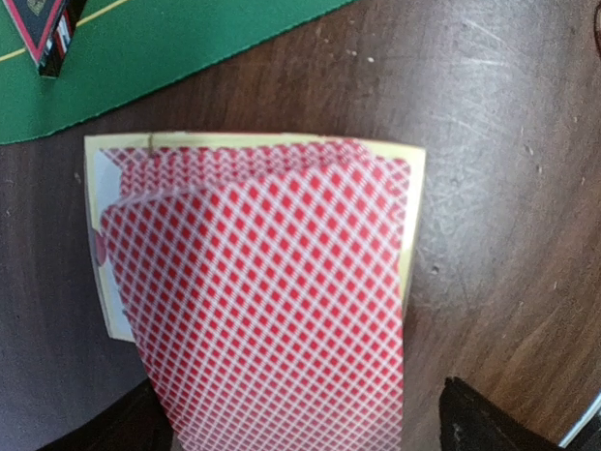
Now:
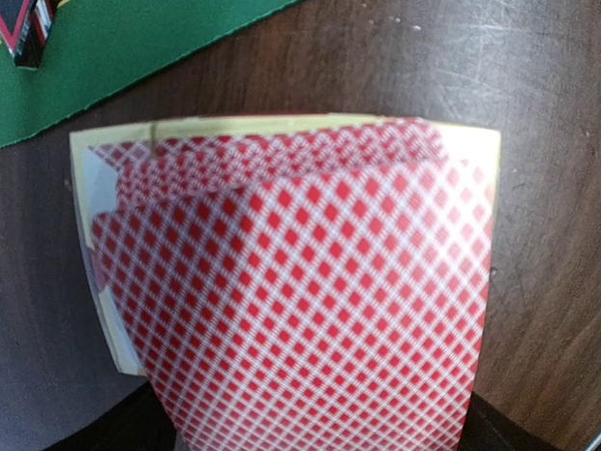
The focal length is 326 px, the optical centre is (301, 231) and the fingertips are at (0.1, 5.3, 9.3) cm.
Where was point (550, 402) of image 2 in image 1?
[504, 401]
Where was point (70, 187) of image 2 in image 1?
[80, 180]
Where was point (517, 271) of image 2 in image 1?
[459, 272]
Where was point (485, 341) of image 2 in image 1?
[428, 334]
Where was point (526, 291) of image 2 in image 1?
[469, 291]
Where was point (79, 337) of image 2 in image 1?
[77, 311]
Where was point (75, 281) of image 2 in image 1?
[78, 260]
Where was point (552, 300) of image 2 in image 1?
[496, 302]
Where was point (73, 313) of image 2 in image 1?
[73, 288]
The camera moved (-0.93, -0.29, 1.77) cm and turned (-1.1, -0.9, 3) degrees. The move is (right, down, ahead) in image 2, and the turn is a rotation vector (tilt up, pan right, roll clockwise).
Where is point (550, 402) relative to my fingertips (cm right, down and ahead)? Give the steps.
Match in image 1: (504, 401)
Lens distortion: too large to triangulate
Depth ≈ 10.4 cm
Right of the camera ≈ 11.3 cm
Down from the camera ≈ 7.8 cm
Offset = (right, down, depth) − fingertips = (11.3, 7.8, 10.4) − (0.1, 5.3, 9.3) = (11.2, 2.5, 1.1) cm
Between the fingers? no
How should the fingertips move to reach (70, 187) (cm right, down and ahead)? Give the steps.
Match in image 1: (80, 180)
Lens distortion: too large to triangulate
Depth ≈ 8.1 cm
Right of the camera ≈ -7.0 cm
Down from the camera ≈ -1.3 cm
Offset = (right, down, depth) − fingertips = (-7.0, -1.3, 8.1) − (0.1, 5.3, 9.3) = (-7.1, -6.6, -1.2) cm
Between the fingers? no
